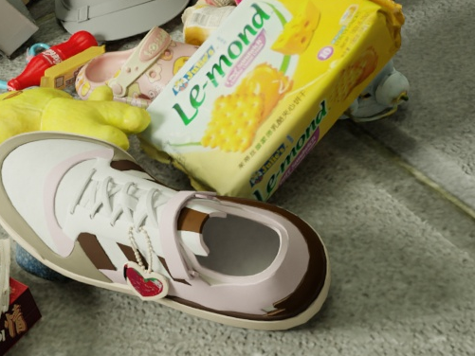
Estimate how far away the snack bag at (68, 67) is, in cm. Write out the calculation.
Opposite edges: (39, 85), (104, 52)
True size ≈ 8.2 cm
Size in the image = √((104 − 39)² + (85 − 52)²) = 73 px
Focal length ≈ 870 px
Depth = focal length × true size ÷ size in the image = 870 × 8.2 ÷ 73 = 97.7 cm
